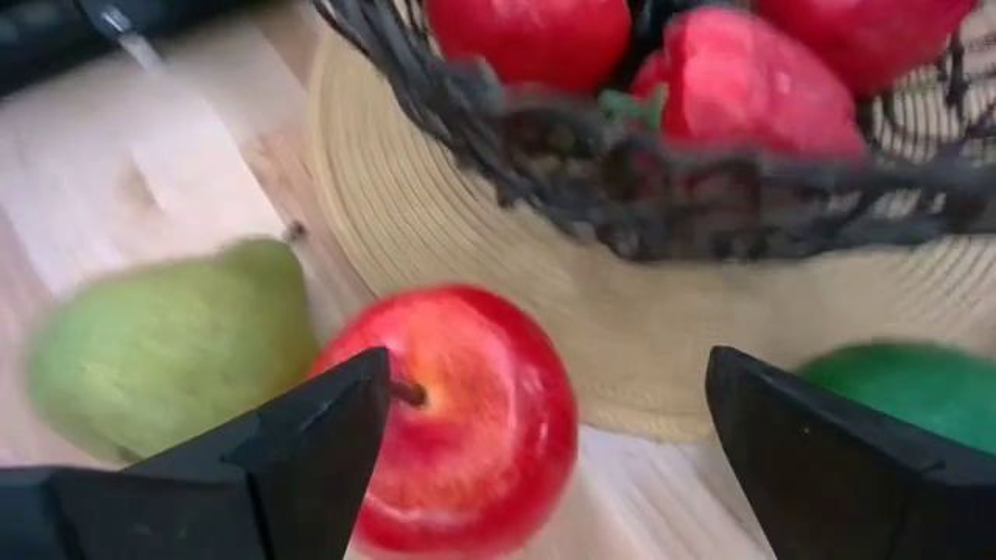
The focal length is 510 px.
How do I get the small round red toy fruit at column 548, row 41 to the location of the yellow-green pear at column 178, row 343? Answer in camera directions: left/right, up/down, forward/back. (Unit: centimeters) 10.2 left, 10.4 down and 5.1 back
Tell me whether the yellow-green pear needs to go down or up in the image to reach the red pepper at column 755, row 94. up
Judging by the photo, is the red pepper left of the gripper fingertips or right of them? right
